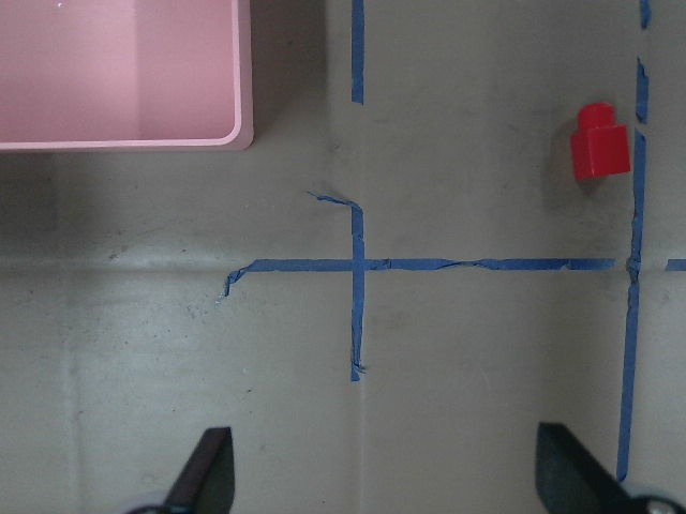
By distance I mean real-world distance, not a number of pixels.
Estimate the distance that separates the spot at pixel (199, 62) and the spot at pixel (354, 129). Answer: 13.6 cm
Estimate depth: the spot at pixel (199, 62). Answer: 40.4 cm
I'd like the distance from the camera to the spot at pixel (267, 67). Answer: 40.8 cm
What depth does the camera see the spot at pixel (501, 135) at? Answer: 41.6 cm
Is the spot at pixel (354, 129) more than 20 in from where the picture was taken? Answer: No
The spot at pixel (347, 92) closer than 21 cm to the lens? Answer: No
